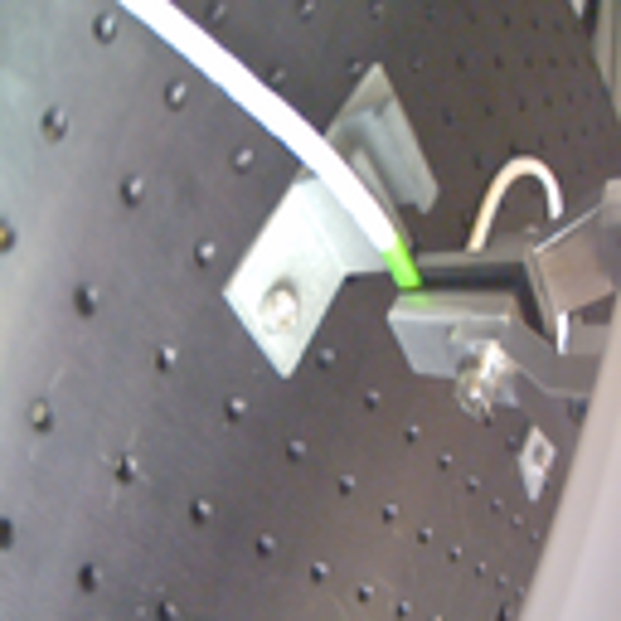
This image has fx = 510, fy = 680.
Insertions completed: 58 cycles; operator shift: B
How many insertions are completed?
58 insertion cycles are completed.
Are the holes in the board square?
No, the holes in the board are round.
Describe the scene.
A dark metal board with a grid of holes has metal brackets and a holder bolted to it. A white cable with a bright green end runs down to the holder. A thin, pale, curved cable or tube loops up behind it.
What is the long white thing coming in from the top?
A cable or tube
Does the fixture seen at column 327, row 220 fall at a range of less than 10 cm from the camera?
no
